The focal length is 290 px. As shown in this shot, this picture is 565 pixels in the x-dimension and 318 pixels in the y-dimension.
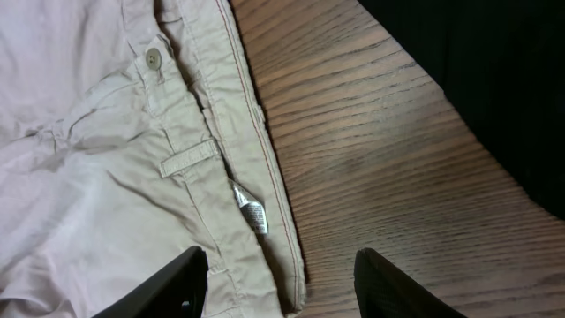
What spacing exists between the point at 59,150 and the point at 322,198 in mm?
289

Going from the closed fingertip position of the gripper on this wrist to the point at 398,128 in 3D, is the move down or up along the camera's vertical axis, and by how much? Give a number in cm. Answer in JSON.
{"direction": "up", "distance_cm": 5.3}

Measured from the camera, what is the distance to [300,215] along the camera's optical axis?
0.695 ft

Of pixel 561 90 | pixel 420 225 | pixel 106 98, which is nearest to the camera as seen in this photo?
pixel 561 90

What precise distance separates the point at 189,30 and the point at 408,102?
17.0cm

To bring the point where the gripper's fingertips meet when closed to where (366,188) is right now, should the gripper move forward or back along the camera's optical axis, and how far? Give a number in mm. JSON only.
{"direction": "forward", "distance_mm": 93}

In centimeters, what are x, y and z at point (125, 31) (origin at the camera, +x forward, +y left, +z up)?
(24.9, 13.5, 11.1)

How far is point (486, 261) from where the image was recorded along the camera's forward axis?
167 millimetres

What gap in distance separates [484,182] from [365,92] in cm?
8.4

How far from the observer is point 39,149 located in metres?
0.32

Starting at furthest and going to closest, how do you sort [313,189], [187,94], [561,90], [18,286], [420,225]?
[18,286], [187,94], [313,189], [420,225], [561,90]

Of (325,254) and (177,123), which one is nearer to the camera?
(325,254)

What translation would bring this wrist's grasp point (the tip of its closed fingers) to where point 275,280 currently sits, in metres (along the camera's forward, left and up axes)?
(0.123, 0.003, -0.059)

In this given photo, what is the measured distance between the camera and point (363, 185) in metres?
0.19

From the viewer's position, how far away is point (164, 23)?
0.23 metres

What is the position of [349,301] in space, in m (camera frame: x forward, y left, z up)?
(0.207, -0.050, -0.105)

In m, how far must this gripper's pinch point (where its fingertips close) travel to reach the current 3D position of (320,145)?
0.11

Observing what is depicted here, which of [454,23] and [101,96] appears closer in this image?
[454,23]

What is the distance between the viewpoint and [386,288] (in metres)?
0.07

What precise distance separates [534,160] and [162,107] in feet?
0.83

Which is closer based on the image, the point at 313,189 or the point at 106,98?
the point at 313,189

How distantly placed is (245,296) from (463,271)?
0.15 metres

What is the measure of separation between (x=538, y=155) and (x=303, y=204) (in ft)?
0.45

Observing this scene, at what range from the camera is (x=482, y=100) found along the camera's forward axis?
149mm

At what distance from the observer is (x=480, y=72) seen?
0.15 metres

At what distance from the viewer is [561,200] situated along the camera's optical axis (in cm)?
14.1

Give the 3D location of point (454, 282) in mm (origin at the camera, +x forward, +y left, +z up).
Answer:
(176, -108, -77)
